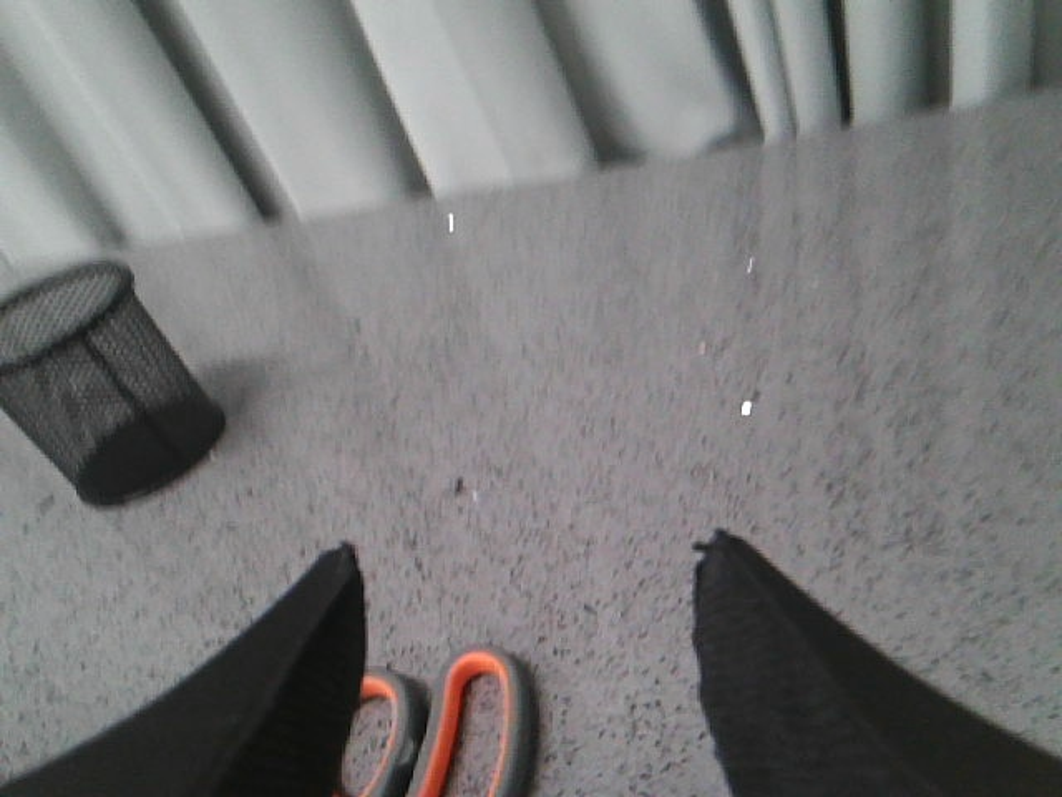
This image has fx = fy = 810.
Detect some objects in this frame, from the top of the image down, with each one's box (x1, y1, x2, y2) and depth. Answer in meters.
1. white curtain: [0, 0, 1062, 287]; 0.615 m
2. black mesh pen holder: [0, 262, 224, 505]; 0.381 m
3. red and black scissors: [358, 648, 538, 797]; 0.256 m

